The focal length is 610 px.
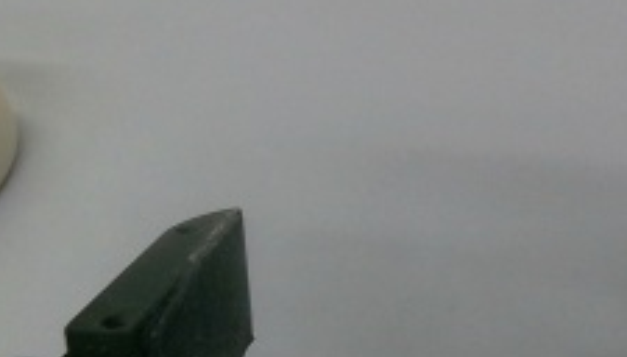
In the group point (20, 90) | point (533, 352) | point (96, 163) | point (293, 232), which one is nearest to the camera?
point (533, 352)

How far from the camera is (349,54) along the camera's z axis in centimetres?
18.6

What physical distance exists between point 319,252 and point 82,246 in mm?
61

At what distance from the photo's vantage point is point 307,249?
0.475 feet

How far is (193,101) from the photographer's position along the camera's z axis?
18.8 cm

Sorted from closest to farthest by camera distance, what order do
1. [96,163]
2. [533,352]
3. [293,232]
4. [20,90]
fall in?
[533,352] → [293,232] → [96,163] → [20,90]

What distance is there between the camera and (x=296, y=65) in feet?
0.619

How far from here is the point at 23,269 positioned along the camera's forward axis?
161mm

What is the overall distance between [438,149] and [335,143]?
28 millimetres

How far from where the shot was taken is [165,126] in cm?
18.3

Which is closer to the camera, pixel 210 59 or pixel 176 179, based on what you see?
pixel 176 179

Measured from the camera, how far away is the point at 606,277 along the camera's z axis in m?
0.122

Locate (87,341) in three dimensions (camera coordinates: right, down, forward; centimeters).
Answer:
(-2.3, 1.7, 6.6)

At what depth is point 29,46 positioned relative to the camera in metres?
0.226

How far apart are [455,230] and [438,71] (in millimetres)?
55

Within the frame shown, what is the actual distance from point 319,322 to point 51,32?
15.5 cm

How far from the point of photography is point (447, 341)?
0.399 ft

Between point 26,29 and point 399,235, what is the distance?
6.44 inches

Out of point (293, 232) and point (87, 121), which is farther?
point (87, 121)

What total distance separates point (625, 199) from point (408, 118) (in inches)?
2.37

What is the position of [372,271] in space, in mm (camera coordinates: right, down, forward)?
(14, 21, 137)

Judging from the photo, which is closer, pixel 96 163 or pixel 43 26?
pixel 96 163

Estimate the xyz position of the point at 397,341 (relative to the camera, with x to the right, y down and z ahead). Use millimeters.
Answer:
(18, 34, 124)
